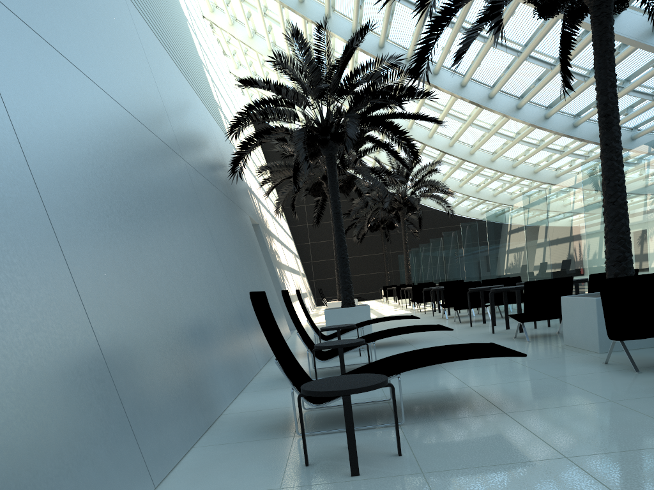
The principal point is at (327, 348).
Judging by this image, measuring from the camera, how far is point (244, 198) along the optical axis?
14659 millimetres

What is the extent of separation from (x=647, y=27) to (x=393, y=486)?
1321cm

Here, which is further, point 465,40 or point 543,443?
point 465,40

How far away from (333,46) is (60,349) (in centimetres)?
2080

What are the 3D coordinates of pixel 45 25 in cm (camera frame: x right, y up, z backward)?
(-218, 250, -431)

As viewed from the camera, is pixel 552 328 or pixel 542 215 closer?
pixel 552 328

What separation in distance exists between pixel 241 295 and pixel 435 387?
4407 mm

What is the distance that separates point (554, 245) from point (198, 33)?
13.7 m

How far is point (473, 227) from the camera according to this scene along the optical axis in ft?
57.2

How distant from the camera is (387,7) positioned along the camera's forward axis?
15167mm

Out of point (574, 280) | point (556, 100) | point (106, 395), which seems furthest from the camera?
point (556, 100)

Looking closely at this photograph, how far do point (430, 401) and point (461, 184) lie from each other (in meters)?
26.8

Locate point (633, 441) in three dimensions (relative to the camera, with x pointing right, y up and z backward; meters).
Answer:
(1.82, -0.55, -3.30)

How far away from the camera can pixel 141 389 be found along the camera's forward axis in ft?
12.3

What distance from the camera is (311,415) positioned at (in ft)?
16.4

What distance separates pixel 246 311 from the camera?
29.6ft

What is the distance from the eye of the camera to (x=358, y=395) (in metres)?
5.66

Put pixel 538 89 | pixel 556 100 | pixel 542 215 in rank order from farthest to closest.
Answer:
1. pixel 556 100
2. pixel 538 89
3. pixel 542 215

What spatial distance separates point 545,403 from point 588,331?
2698mm

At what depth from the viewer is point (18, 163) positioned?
3.13m

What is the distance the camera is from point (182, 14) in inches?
602

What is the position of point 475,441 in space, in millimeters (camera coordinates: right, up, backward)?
(980, -613, -3677)
